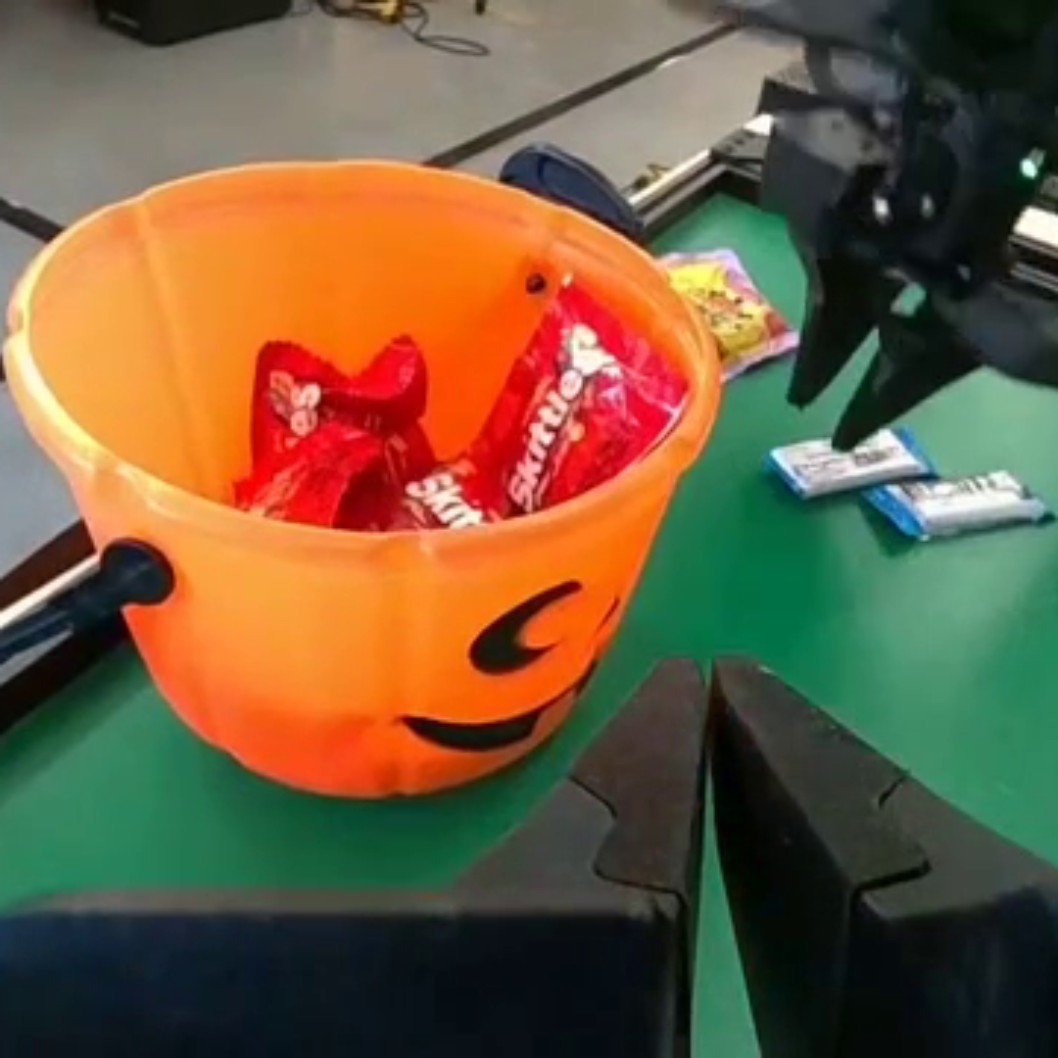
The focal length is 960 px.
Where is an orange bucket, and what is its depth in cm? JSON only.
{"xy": [374, 659], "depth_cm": 21.5}
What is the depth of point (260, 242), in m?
0.30
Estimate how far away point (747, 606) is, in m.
0.38
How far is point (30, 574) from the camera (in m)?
0.32
